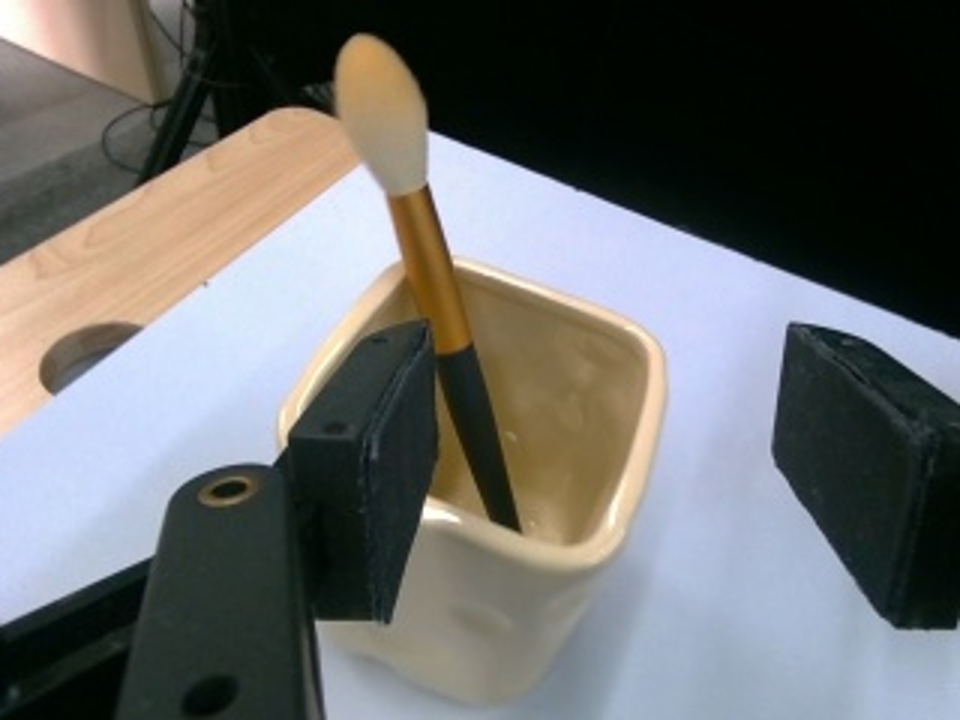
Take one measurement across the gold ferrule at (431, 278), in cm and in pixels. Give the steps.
Real size: about 4.4 cm
Opposite edges: (410, 194), (450, 351)
Size in pixels = sqrt((450 - 410)^2 + (351 - 194)^2) = 162 px
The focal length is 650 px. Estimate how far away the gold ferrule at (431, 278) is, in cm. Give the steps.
Depth = focal length * real size / size in pixels = 650 * 4.4 / 162 = 17.7 cm
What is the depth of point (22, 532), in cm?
22.2
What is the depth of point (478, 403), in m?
0.190
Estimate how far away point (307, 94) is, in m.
1.360
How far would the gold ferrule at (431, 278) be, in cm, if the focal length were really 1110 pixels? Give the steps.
Depth = focal length * real size / size in pixels = 1110 * 4.4 / 162 = 30.1 cm
